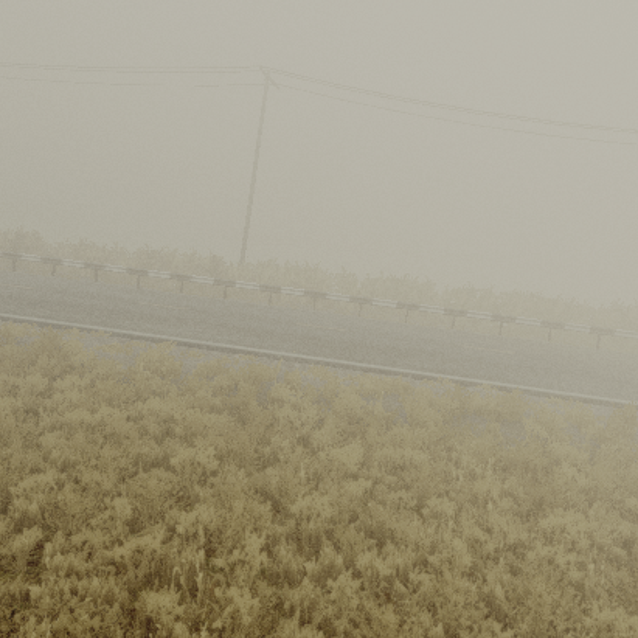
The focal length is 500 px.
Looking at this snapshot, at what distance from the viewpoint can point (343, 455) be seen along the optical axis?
814 cm

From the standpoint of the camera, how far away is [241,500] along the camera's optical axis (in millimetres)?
6406

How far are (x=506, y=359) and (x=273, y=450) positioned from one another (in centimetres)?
1005

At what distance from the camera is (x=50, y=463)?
25.6 feet

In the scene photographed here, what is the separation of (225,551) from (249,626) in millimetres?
781

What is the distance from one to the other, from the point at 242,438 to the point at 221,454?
15.3 inches

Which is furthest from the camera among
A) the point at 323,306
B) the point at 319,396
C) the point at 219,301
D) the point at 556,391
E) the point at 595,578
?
the point at 323,306

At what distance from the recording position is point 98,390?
32.2 feet

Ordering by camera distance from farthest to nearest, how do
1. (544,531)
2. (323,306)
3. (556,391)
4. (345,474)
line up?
(323,306) → (556,391) → (345,474) → (544,531)

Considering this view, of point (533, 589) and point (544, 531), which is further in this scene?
point (544, 531)

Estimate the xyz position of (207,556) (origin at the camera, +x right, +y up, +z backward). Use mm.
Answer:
(-1333, -2816, -6551)

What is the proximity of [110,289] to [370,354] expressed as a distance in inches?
466

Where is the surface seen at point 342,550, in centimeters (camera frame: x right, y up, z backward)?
(30, -273, -643)

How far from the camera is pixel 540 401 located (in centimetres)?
1284

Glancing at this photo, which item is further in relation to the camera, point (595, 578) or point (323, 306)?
point (323, 306)

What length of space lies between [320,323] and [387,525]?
39.0ft

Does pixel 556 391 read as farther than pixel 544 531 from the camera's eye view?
Yes

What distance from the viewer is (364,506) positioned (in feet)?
23.9

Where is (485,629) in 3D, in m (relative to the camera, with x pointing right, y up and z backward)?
(1.69, -3.07, -5.41)

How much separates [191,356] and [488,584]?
9553 mm

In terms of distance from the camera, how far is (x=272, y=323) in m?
17.6

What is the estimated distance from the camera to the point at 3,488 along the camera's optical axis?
6.90 metres
